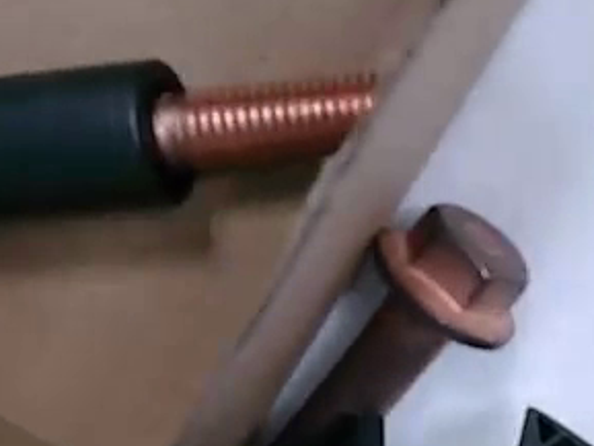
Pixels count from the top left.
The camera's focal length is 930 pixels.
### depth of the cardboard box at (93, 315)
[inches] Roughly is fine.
6

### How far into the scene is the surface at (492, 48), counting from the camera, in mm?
117

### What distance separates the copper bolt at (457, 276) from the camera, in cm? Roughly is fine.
11

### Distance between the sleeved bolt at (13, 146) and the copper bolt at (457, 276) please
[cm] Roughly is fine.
5

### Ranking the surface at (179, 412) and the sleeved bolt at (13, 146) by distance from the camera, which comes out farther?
surface at (179, 412)

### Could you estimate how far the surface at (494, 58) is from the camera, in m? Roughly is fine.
0.12

